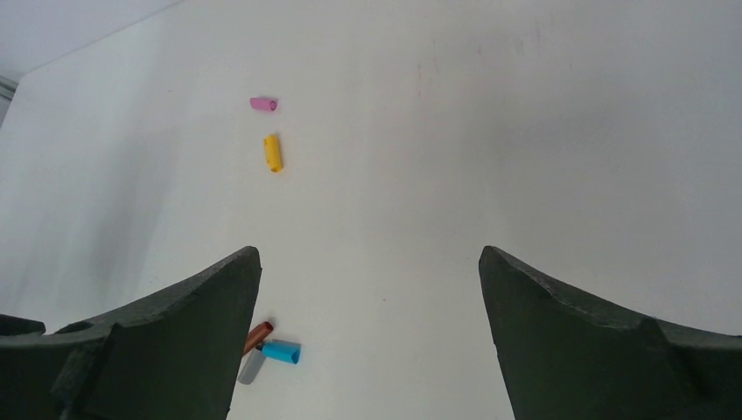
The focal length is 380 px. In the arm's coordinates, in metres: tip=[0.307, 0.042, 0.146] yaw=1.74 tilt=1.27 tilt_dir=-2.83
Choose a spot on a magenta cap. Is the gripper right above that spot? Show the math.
Magenta cap: pixel (263, 104)
Where the gripper would land: (454, 295)
Offset right in the picture ≈ -0.195 m
Offset up in the picture ≈ 0.218 m
Picture right, in the arm's axes = (cos(yaw), sin(yaw)) = (cos(1.74), sin(1.74)) = (-0.168, 0.986)
Picture up, in the arm's axes = (-sin(yaw), cos(yaw)) = (-0.986, -0.168)
Move = offset right × picture right + offset up × picture up = -0.195 × (-0.168, 0.986) + 0.218 × (-0.986, -0.168) = (-0.182, -0.229) m
New position = tip + move = (0.307, 0.042) + (-0.182, -0.229) = (0.125, -0.187) m
Length of the move = √((-0.182)² + (-0.229)²) = 0.293 m
Lined up (within 0.02 m)? 0.293 ≥ 0.02, so no
